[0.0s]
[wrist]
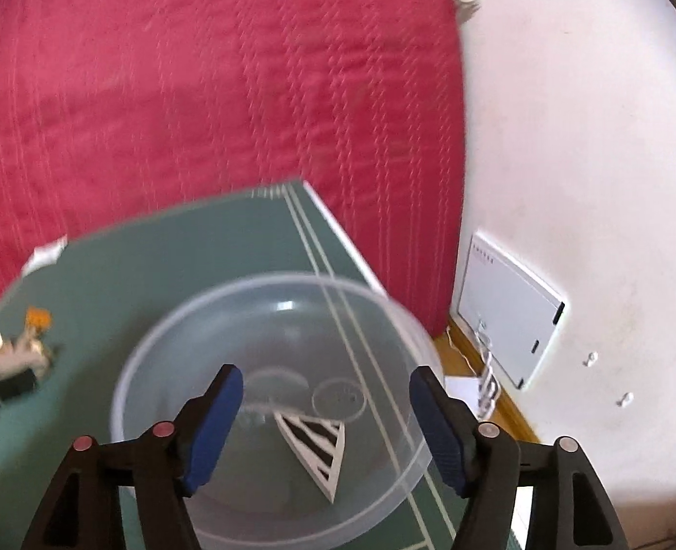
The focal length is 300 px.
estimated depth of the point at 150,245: 0.451 m
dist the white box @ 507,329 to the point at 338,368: 0.758 m
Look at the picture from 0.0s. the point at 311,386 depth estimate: 0.206 m
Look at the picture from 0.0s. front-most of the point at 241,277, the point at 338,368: the point at 338,368
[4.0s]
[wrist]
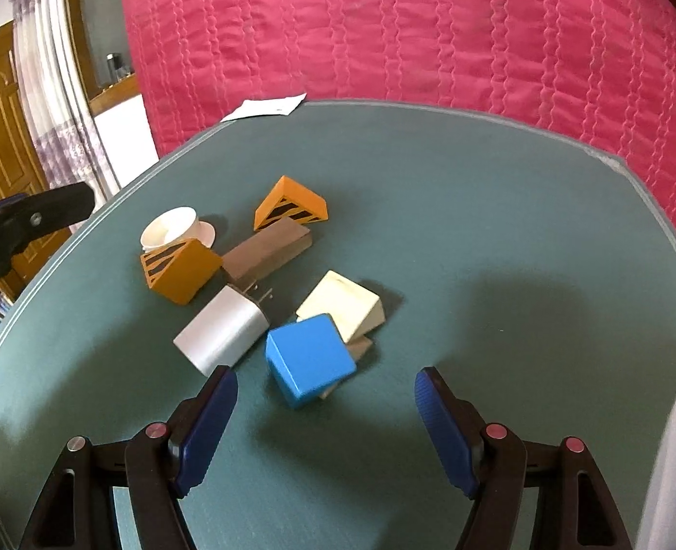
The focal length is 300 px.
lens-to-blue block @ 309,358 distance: 0.116 m
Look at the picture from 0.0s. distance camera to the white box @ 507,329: 0.779 m
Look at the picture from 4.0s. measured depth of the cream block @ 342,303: 0.135 m
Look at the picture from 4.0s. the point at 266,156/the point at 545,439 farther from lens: the point at 266,156
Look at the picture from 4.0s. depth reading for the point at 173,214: 0.215 m
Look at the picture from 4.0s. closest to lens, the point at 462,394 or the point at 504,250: the point at 462,394
